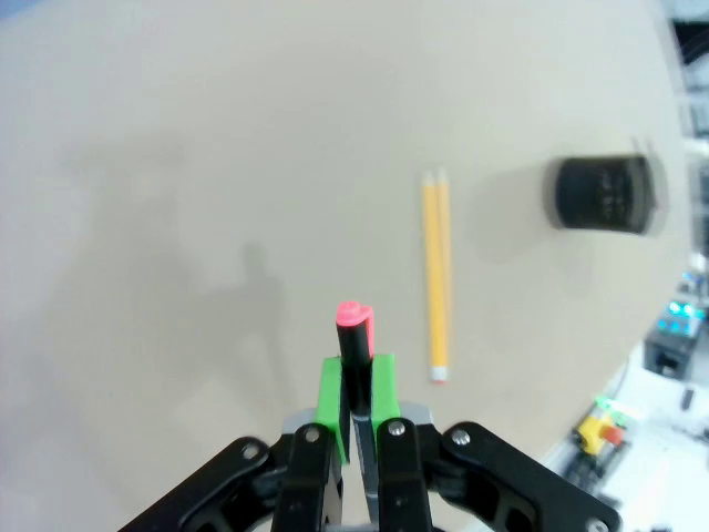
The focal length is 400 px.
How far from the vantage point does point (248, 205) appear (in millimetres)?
250

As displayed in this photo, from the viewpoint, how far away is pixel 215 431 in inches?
10.05

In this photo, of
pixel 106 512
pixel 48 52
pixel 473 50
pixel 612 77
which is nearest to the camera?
pixel 48 52

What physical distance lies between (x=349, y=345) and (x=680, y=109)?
884mm

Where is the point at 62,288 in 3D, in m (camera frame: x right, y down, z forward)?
(-0.180, 0.008, 0.200)

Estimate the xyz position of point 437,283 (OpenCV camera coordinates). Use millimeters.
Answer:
(66, 7, 326)

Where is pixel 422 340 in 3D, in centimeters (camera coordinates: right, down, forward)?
(5.4, 5.5, 32.9)

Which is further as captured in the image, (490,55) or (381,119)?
(490,55)

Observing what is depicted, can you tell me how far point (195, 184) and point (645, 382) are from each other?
96.2 centimetres

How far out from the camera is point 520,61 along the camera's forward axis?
34.1cm

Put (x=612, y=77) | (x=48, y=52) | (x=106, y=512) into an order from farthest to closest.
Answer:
(x=612, y=77), (x=106, y=512), (x=48, y=52)

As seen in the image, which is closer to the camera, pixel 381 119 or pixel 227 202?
pixel 227 202

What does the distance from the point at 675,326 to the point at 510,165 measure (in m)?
2.80

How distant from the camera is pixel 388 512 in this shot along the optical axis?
77 millimetres

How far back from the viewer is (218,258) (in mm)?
245

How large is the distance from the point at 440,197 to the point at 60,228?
0.28 m

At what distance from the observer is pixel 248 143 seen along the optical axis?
0.24m

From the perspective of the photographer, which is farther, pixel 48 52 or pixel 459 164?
pixel 459 164

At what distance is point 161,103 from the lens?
0.21 meters

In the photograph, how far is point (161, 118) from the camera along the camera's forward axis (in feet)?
0.70

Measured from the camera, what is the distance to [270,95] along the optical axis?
9.60 inches

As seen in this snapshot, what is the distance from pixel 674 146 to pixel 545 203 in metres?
0.48

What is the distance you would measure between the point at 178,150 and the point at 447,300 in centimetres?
23.9
